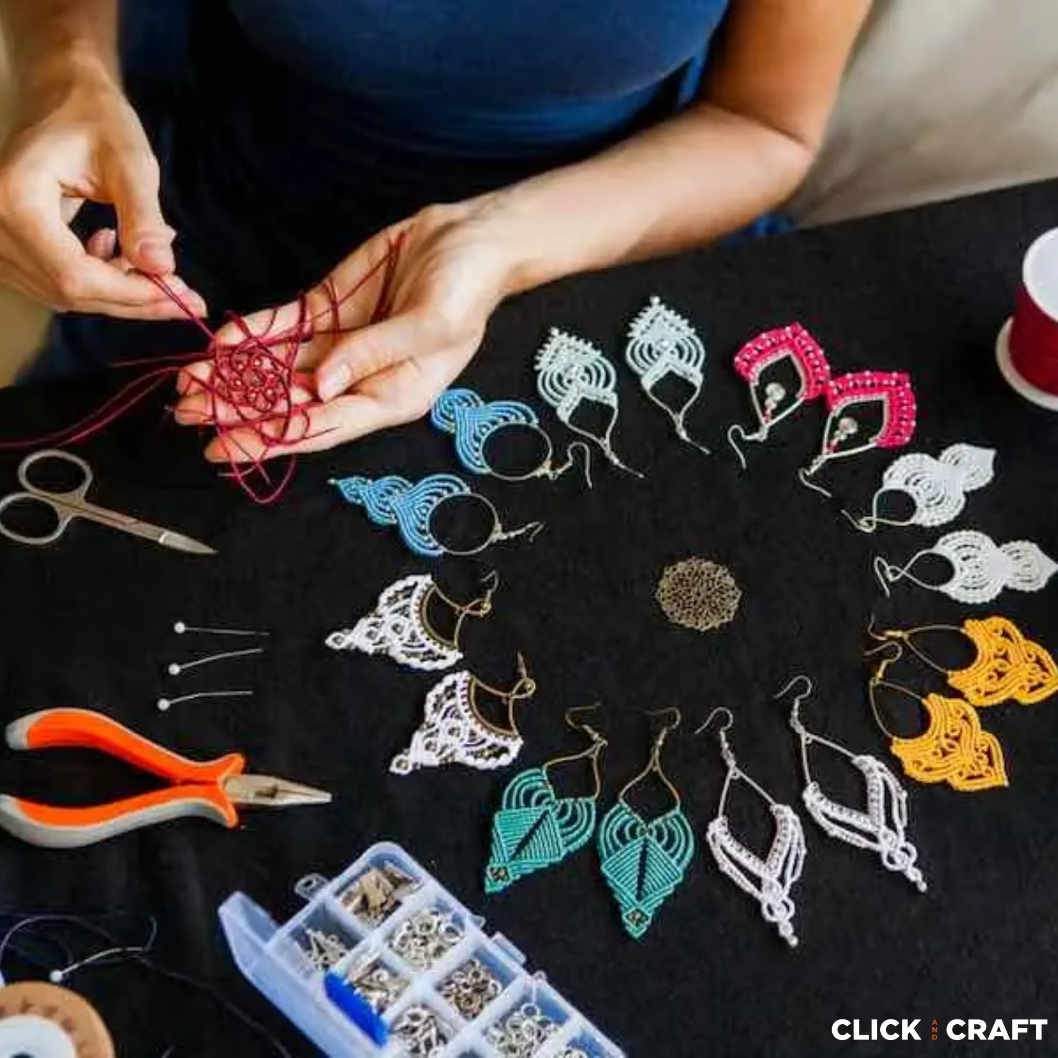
length of the white lace-patterned earring at (746, 861) (inches) = 3.5
the mustard yellow macrame earring at (940, 736) end-to-end length (inches) = 2.8
the teal macrame hoop earring at (645, 846) tip-to-tip length (inches) = 3.2
the mustard yellow macrame earring at (940, 736) grip opening (inches) = 1.4
the pink macrame earring at (772, 387) width (inches) = 1.4
width (the white lace-patterned earring at (746, 861)) (inches) = 1.3
camera depth of the mustard yellow macrame earring at (940, 736) (inches) = 36.1
viewer distance to the pink macrame earring at (772, 387) (inches) = 39.2
